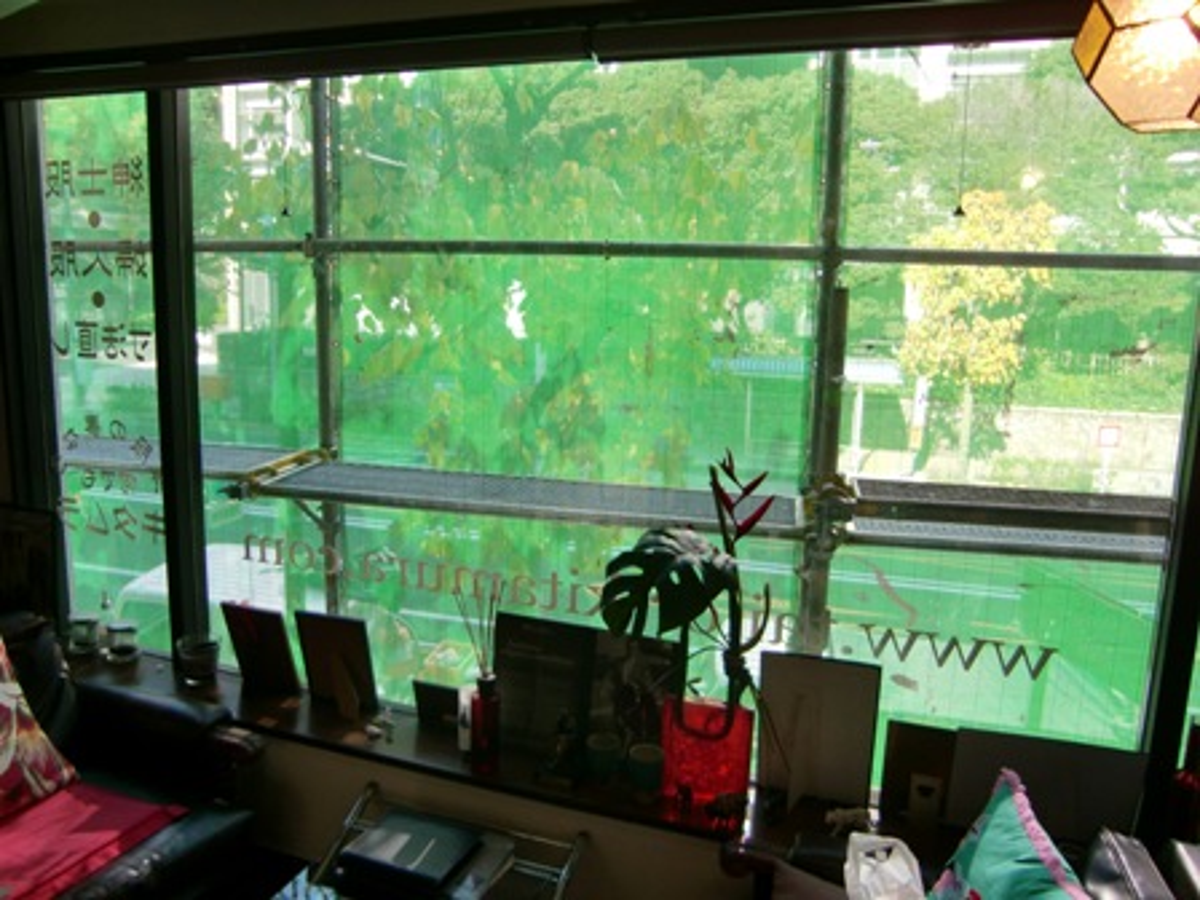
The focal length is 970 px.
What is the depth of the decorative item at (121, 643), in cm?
248.7
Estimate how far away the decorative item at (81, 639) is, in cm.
254.5
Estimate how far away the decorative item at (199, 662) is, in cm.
236.8
